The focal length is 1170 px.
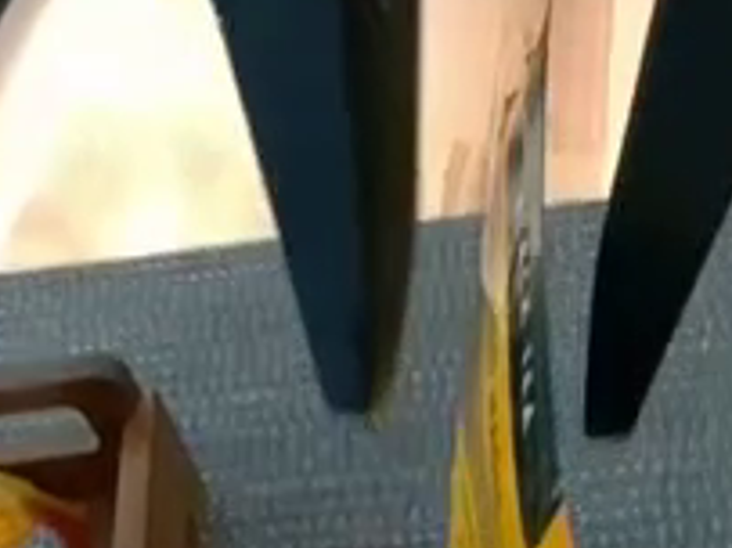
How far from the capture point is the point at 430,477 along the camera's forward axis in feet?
1.114

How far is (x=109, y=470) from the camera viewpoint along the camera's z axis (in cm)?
32.1

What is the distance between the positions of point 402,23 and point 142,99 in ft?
1.290

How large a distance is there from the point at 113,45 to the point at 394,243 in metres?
0.439

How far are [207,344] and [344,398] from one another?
0.295 meters

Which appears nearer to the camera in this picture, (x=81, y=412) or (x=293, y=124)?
(x=293, y=124)

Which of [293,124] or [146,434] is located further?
[146,434]

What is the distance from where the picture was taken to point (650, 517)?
1.042 ft

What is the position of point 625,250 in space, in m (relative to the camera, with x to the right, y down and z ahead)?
(0.020, -0.002, 0.092)

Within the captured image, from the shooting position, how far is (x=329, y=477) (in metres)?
0.346

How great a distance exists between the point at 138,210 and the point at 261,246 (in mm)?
56

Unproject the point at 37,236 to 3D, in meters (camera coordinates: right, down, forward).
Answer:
(-0.121, -0.013, 0.444)

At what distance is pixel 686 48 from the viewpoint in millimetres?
87

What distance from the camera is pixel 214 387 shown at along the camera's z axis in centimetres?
37.8

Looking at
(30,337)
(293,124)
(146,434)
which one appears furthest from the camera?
(30,337)

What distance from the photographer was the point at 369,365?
0.100 meters

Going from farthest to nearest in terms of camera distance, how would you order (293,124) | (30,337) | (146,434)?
(30,337) → (146,434) → (293,124)

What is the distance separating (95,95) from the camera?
49.7 centimetres

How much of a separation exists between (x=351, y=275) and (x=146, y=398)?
23.0 centimetres

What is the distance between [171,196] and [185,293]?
52 mm

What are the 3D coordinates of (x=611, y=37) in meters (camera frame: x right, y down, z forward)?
(0.096, -0.091, 0.467)

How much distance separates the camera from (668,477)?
1.067ft
